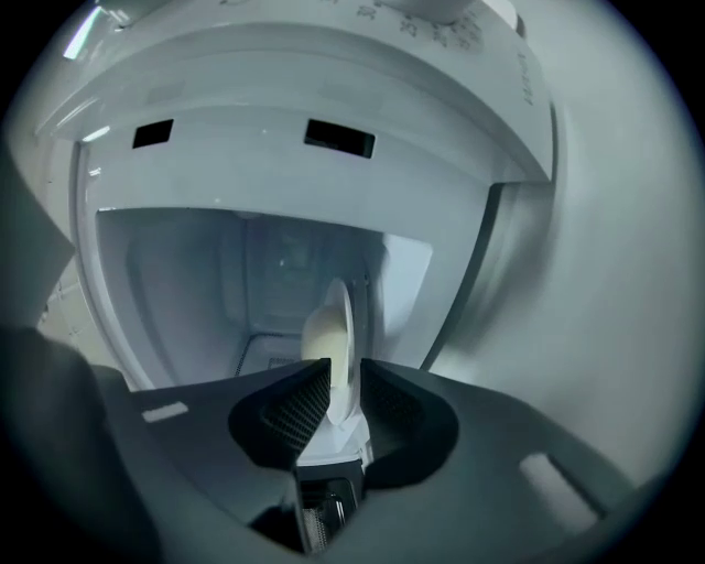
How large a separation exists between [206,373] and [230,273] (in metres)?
0.18

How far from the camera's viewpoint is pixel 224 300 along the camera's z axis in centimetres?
26.3

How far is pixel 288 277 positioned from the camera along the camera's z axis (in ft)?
1.19

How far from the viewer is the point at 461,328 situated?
101 millimetres

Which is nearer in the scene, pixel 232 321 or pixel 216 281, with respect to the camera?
pixel 216 281

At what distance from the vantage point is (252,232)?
1.039 ft

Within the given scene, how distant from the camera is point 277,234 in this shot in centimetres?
32.7

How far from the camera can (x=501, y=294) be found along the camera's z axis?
7.7 centimetres

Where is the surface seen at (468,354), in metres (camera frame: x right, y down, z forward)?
(0.078, 0.050, 0.091)

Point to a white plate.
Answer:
(344, 321)

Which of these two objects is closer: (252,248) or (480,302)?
(480,302)

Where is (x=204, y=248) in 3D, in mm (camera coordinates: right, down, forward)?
(-209, -44, 191)

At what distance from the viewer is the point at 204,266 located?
19.5 cm

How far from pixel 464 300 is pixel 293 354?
0.36m

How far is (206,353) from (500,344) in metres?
0.34

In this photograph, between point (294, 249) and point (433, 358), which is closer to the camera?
point (433, 358)

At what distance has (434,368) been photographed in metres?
0.12

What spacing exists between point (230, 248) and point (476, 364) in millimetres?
370
